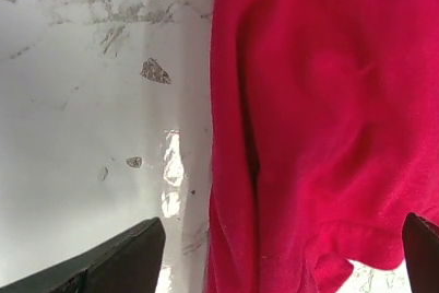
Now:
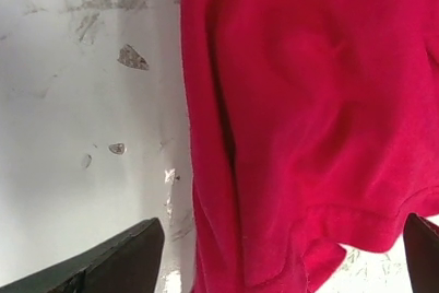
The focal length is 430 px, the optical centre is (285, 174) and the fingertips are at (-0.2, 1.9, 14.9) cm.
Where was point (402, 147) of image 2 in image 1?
[418, 166]
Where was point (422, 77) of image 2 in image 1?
out of view
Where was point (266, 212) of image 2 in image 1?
[286, 233]
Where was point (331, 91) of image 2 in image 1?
[354, 111]
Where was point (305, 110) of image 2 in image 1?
[329, 131]
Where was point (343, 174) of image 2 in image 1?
[359, 193]
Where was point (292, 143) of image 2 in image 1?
[313, 163]
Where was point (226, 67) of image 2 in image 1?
[253, 86]
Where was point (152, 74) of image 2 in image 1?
[173, 88]
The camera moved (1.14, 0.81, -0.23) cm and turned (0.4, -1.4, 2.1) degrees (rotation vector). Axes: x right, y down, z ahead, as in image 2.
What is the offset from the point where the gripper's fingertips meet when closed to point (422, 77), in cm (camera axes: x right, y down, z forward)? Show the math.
In image 1: out of view, so can't triangulate
Depth by eye ≈ 17.3 cm
Right of the camera = (x - centre x) × depth / focal length = (422 - 285) × 17.3 / 430 = 5.5 cm
Down from the camera = (y - centre y) × depth / focal length = (77 - 174) × 17.3 / 430 = -3.9 cm
Offset = (right, down, depth) - fingertips = (5.5, -3.9, 17.3) - (-0.2, 1.9, 14.9) = (5.7, -5.8, 2.4) cm
Would closing now pinch that exact spot? no
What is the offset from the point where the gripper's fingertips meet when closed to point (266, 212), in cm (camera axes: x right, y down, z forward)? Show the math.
In image 1: (286, 233)
Lens distortion: small
Corrected for the turn = (286, 233) rotated by (-0.4, 1.4, -2.1) degrees = (299, 236)
Shift in x = 299 - 266 = 33 px
Pixels from centre = 299 - 285 = 14 px
Depth = (focal length × move right - pixels from centre × move ahead) / shift = (430 × 1.14 - 14 × (-0.23)) / 33 = (490.2 - (-3.22)) / 33 = 493.42 / 33 = 15.0 cm
Right of the camera = (x - centre x) × depth / focal length = (266 - 285) × 15.0 / 430 = -0.7 cm
Down from the camera = (y - centre y) × depth / focal length = (212 - 174) × 15.0 / 430 = 1.3 cm
Offset = (right, down, depth) - fingertips = (-0.7, 1.3, 15.0) - (-0.2, 1.9, 14.9) = (-0.5, -0.6, 0.1) cm
Would closing now pinch that exact spot? yes
